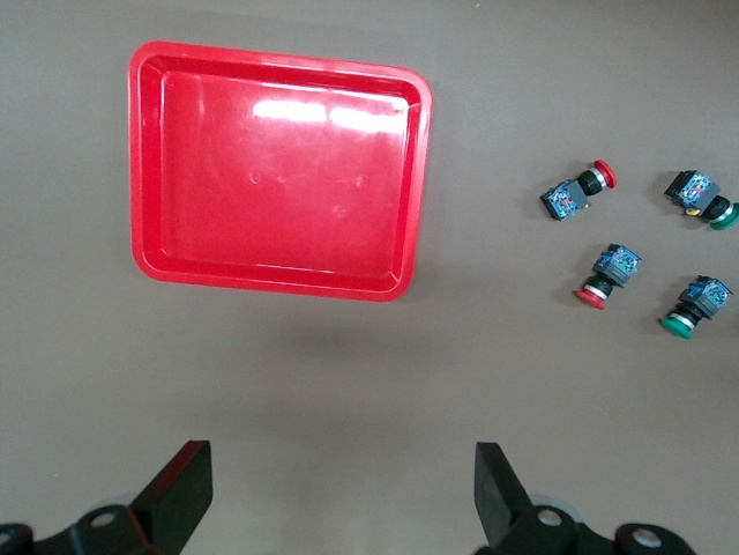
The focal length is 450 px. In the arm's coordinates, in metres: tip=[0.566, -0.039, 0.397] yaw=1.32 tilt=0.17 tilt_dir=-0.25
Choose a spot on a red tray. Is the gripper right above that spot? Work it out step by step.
Red tray: at (278, 164)
Going straight down, the gripper lands at: (364, 249)
Offset right in the picture ~ -0.099 m
Offset up in the picture ~ 0.104 m
Picture right, in the arm's axes = (cos(yaw), sin(yaw)) = (cos(1.32), sin(1.32)) = (0.248, 0.969)
Picture up, in the arm's axes = (-sin(yaw), cos(yaw)) = (-0.969, 0.248)
Move = offset right * picture right + offset up * picture up = -0.099 * (0.248, 0.969) + 0.104 * (-0.969, 0.248) = (-0.125, -0.070) m
Target = tip + move = (0.566, -0.039) + (-0.125, -0.070) = (0.441, -0.109) m
Distance to move = sqrt((-0.125)**2 + (-0.070)**2) = 0.143 m
Lined up (within 0.02 m)? 0.143 >= 0.02, so no
